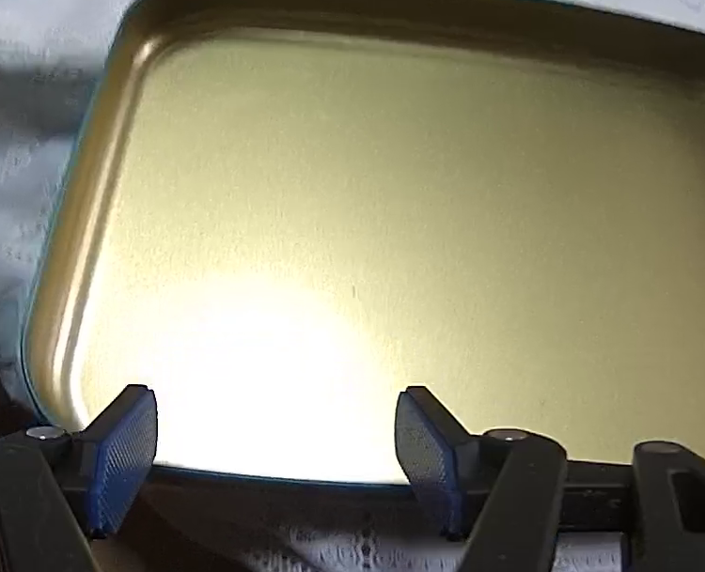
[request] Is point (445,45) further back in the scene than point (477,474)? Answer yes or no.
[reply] Yes.
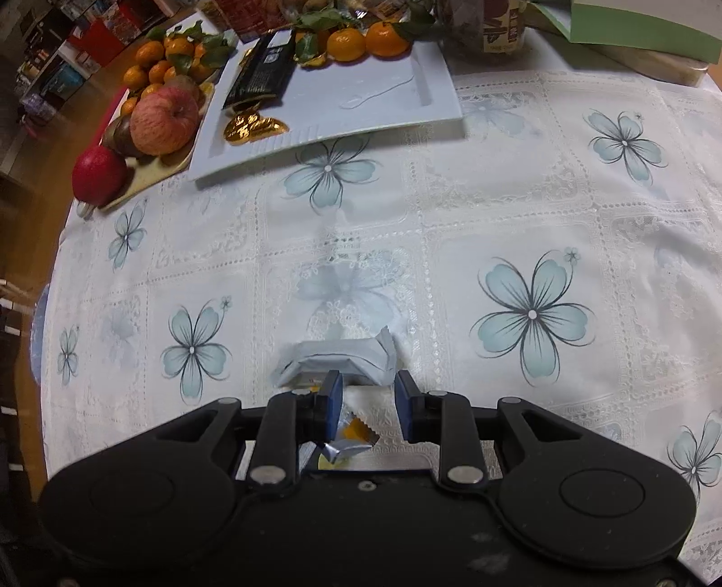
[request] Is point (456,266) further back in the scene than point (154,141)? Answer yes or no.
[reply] No.
